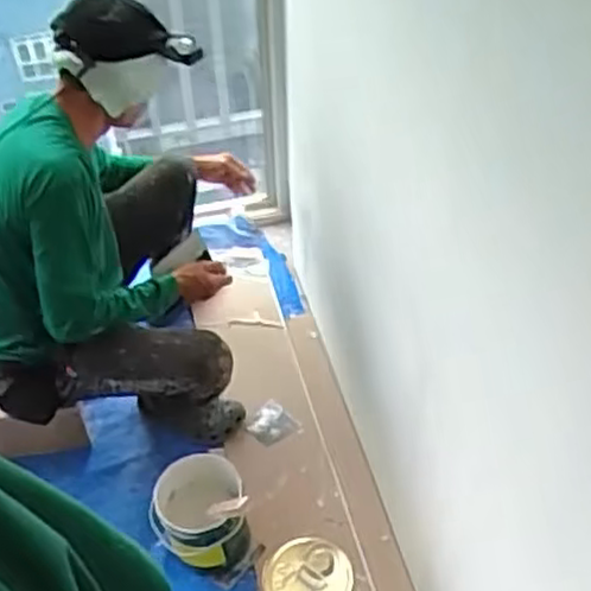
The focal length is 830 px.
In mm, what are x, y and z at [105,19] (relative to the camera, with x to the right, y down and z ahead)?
(-326, -472, 1437)

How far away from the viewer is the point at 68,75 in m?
1.400

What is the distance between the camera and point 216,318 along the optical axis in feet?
6.700

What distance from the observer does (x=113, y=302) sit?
1.567 m

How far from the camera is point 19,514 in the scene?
30.0 cm

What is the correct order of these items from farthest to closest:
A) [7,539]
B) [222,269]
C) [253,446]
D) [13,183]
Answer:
[253,446] → [222,269] → [13,183] → [7,539]

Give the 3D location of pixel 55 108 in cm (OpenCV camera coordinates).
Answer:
(-41.1, -32.0, 143.9)

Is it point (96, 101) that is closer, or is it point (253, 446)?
point (96, 101)

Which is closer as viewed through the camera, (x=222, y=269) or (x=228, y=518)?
(x=228, y=518)

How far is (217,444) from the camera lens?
1.879 metres

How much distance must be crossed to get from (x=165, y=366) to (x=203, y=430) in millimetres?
394

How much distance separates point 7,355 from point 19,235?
9.94 inches

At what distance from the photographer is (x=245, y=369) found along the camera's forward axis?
1.937 meters

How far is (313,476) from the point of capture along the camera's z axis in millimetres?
1754

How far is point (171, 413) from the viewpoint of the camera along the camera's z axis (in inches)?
73.92

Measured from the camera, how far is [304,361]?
1908 millimetres

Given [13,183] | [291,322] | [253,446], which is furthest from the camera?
[291,322]

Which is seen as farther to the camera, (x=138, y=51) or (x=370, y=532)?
(x=370, y=532)

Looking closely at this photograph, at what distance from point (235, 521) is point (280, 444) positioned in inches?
12.96

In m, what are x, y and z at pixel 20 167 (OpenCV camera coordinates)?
(-0.445, -0.207, 1.364)

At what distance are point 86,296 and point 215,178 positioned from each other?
594 mm

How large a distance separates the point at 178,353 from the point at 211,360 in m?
0.060

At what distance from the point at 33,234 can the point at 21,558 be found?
3.910 feet
